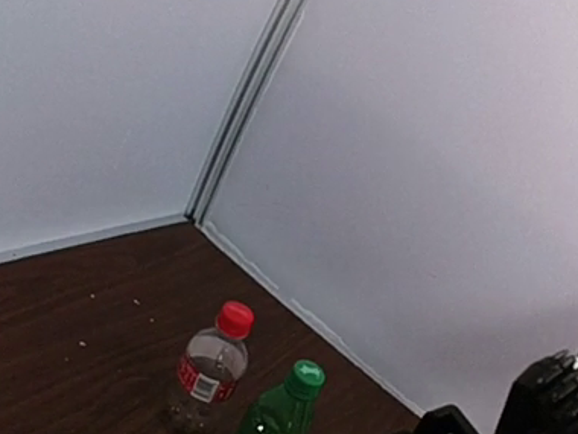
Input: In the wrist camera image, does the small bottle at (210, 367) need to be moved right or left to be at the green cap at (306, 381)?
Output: Right.
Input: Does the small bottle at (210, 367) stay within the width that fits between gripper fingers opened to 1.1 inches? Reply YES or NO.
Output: NO.
